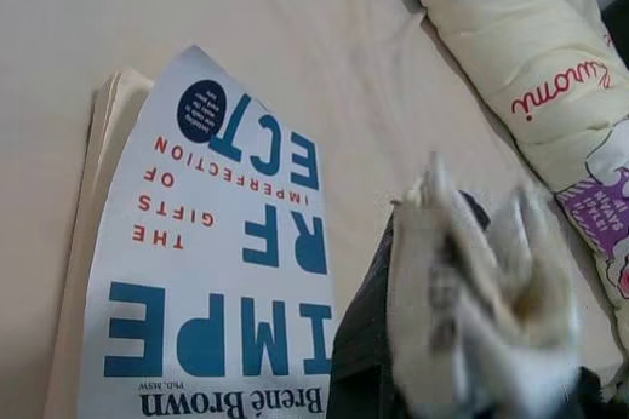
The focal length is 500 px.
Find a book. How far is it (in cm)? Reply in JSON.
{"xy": [211, 281], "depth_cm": 24.7}
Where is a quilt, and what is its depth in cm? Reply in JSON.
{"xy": [570, 87], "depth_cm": 57.0}
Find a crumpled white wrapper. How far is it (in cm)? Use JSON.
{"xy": [472, 315], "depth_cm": 6.5}
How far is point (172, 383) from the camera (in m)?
0.210
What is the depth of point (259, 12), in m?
0.408
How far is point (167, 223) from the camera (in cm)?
24.0
